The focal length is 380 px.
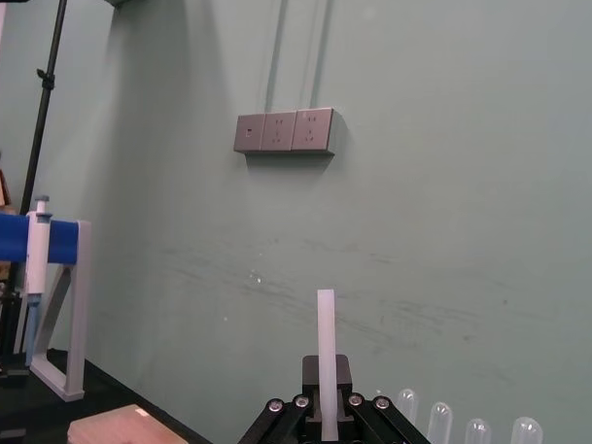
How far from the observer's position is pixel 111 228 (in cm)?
128.0

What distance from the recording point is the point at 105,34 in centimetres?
147.5

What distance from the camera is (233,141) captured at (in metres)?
0.981

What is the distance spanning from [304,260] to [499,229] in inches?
14.77

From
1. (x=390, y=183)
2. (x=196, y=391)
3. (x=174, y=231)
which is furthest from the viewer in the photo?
(x=174, y=231)

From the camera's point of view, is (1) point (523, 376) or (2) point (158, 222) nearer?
(1) point (523, 376)

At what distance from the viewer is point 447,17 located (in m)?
0.690

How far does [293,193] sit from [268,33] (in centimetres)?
42.4

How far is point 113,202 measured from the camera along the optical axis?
1292 millimetres

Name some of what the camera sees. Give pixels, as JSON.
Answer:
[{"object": "stirring rod", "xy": [327, 349]}]

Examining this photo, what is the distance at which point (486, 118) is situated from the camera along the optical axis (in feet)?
2.066

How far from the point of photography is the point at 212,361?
931 millimetres

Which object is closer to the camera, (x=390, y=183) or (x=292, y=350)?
(x=390, y=183)

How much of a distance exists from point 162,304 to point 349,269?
1.950ft

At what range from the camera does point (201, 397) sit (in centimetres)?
93.9

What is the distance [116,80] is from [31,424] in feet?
3.936

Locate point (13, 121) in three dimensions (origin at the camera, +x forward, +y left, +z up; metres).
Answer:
(1.978, 1.450, 0.514)

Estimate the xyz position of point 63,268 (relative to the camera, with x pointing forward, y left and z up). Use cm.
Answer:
(64.1, 38.9, -7.8)
